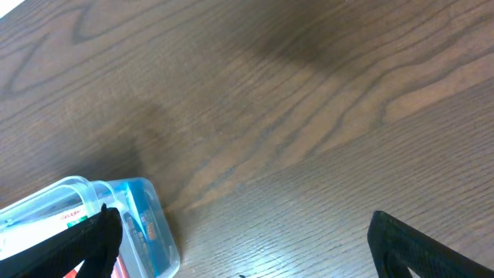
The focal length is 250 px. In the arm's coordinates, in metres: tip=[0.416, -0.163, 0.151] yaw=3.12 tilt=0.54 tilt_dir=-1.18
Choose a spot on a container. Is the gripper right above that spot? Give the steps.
Container: pixel (64, 204)
Where the gripper would land: (283, 182)
Error right in the picture ≈ -0.186 m
Error up in the picture ≈ -0.017 m
Picture right, in the arm's axes = (cos(yaw), sin(yaw)) = (cos(3.12), sin(3.12)) = (-1.000, 0.022)
Picture up, in the arm's axes = (-sin(yaw), cos(yaw)) = (-0.022, -1.000)
Move = error right · picture right + error up · picture up = -0.186 · (-1.000, 0.022) + (-0.017) · (-0.022, -1.000) = (0.186, 0.013) m
Target = tip + move = (0.416, -0.163) + (0.186, 0.013) = (0.602, -0.150) m
Length of the move = √(0.186² + 0.013²) = 0.186 m
Lined up (within 0.02 m)? 0.186 ≥ 0.02, so no
